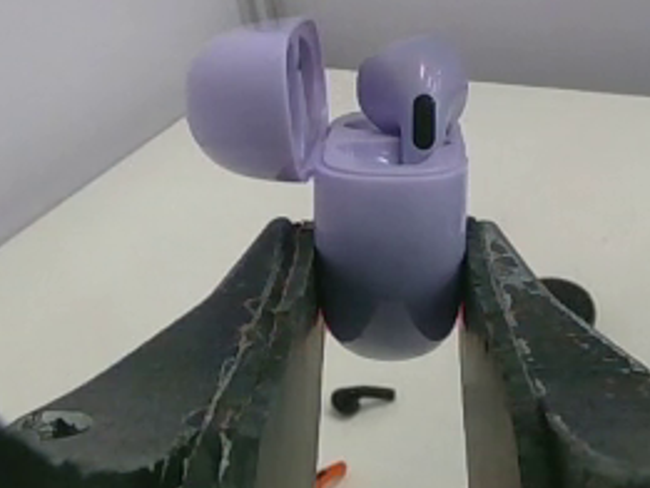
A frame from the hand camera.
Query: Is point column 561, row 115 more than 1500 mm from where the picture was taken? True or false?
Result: false
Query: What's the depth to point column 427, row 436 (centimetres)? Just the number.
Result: 48.5
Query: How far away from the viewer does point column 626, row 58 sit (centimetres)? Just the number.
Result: 79.2
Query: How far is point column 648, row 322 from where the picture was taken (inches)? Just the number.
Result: 20.7
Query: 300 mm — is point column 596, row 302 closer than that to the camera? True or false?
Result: false
